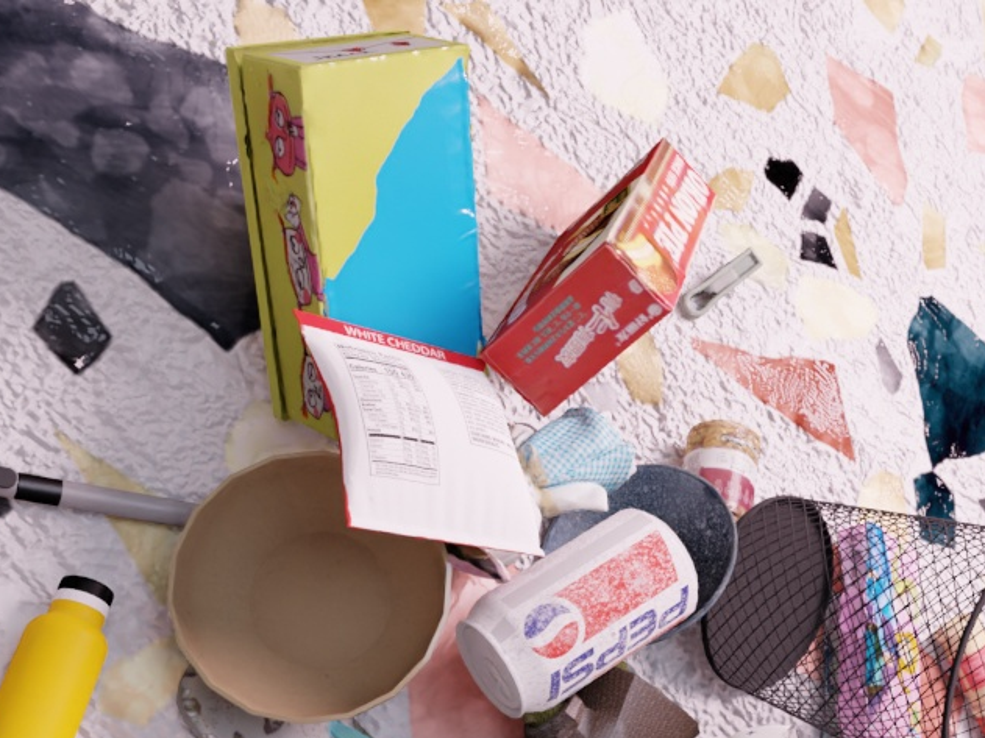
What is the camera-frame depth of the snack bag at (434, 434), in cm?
79.6
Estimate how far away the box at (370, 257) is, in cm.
84.7
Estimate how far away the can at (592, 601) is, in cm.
86.4
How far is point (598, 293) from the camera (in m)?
0.91
